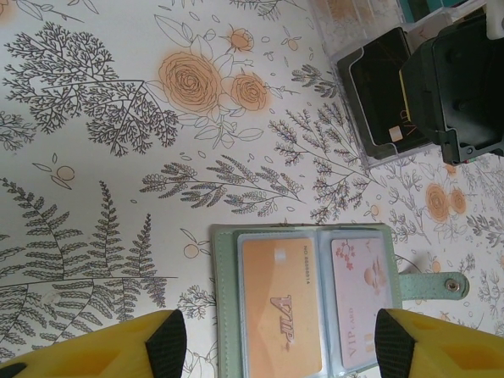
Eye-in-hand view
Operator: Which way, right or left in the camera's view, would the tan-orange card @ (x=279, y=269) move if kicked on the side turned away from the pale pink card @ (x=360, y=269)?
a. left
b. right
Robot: b
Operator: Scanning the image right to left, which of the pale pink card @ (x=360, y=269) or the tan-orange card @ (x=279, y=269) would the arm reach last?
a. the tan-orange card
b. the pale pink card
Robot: a
